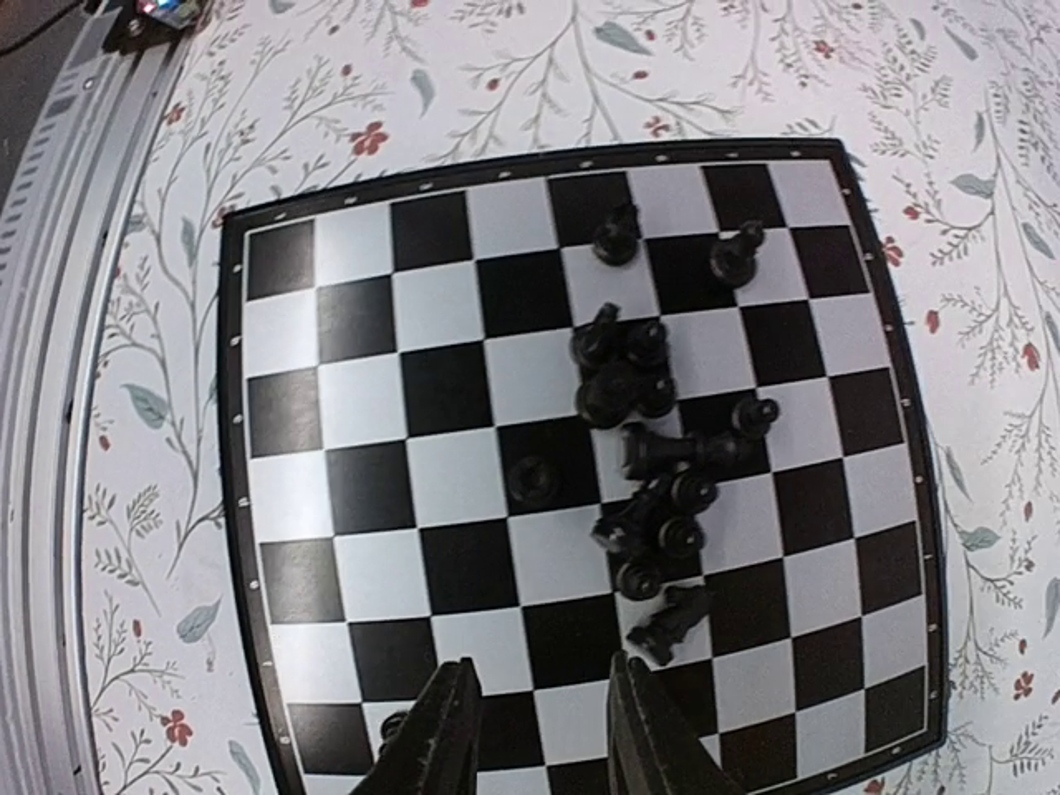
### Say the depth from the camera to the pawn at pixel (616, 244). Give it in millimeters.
198 millimeters.

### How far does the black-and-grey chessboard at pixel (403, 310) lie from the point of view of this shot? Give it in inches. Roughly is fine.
8 inches.

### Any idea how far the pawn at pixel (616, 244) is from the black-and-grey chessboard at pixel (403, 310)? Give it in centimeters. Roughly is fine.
8 centimeters.

